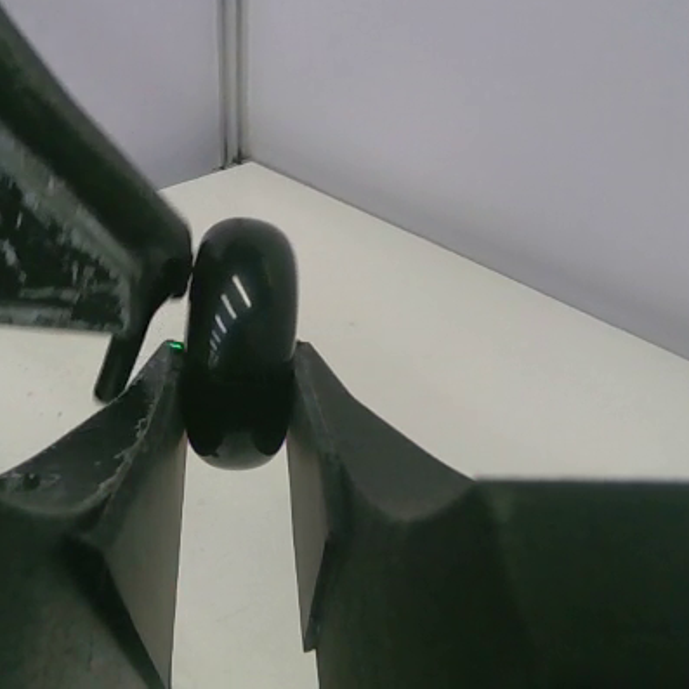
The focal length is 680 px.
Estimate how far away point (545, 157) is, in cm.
61.7
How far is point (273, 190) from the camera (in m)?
0.84
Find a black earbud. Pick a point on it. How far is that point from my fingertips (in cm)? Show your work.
Where the fingertips would meet: pixel (239, 357), depth ≈ 14.9 cm
Black earbud: pixel (240, 337), depth ≈ 12.5 cm
Ahead = object depth - fingertip depth = 12.5 - 14.9 = -2.4 cm
Right of the fingertips ≈ 0.0 cm
Down from the fingertips ≈ -0.7 cm
Distance = √(ahead² + right² + down²) = √((-2.4)² + 0.0² + (-0.7)²) = 2.5 cm
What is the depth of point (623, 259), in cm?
58.9
